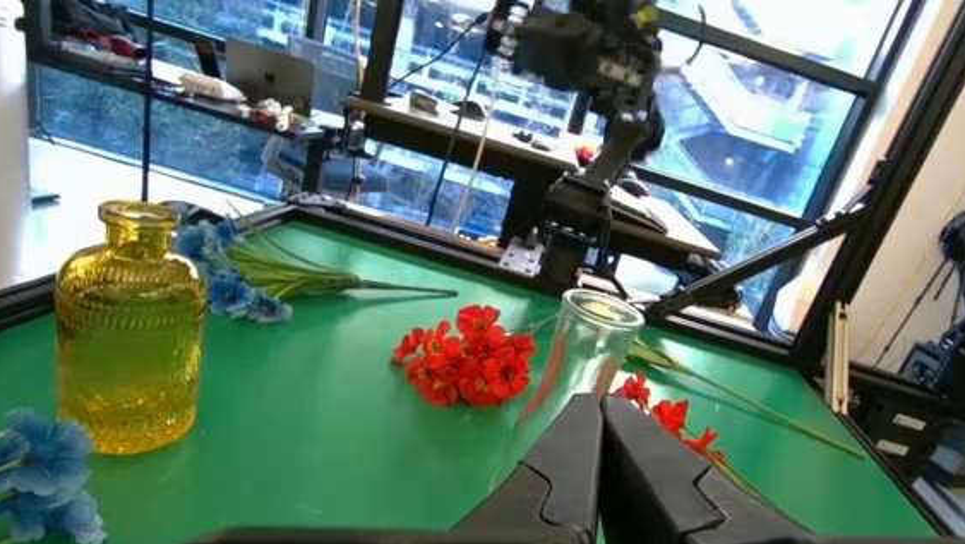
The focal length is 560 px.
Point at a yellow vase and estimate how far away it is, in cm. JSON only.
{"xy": [127, 289], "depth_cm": 28.0}
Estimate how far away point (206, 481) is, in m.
0.311
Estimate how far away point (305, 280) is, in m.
0.552
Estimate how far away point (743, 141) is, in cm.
306.5
